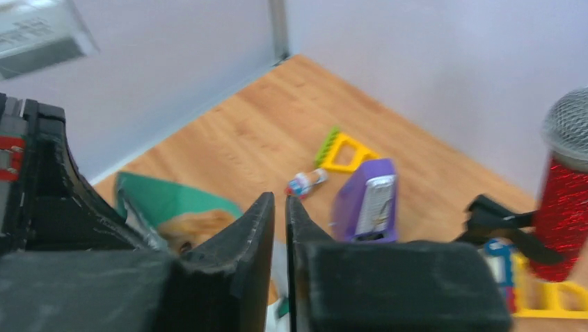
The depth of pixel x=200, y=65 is 68.3cm.
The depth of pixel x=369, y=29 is 58.8cm.
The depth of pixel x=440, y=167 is 58.3cm.
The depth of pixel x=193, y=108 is 73.1cm.
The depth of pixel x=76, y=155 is 60.4cm.
